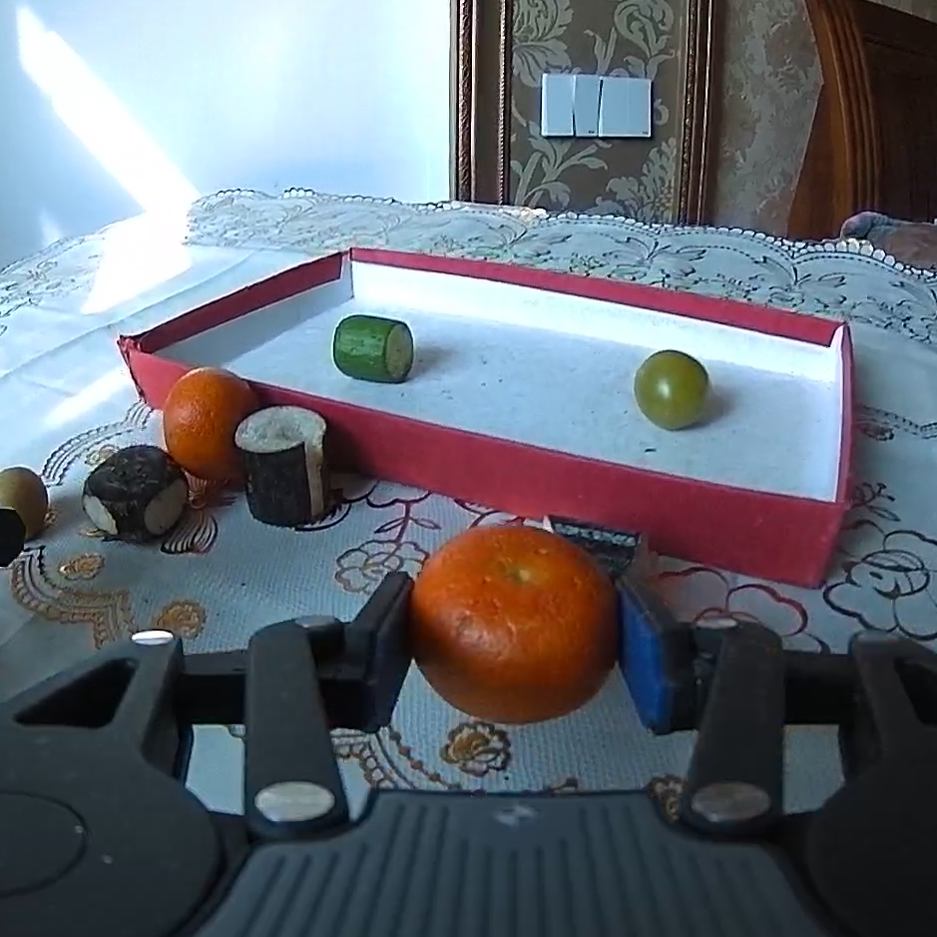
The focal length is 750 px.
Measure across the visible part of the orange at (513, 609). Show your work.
True span ≈ 3.7 cm
Opposite edges: (511, 524), (518, 725)
Span in the image = √((518 - 511)² + (725 - 524)²) = 201 px
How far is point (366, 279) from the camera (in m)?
0.472
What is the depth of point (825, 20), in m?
1.054
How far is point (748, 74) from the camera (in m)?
1.109
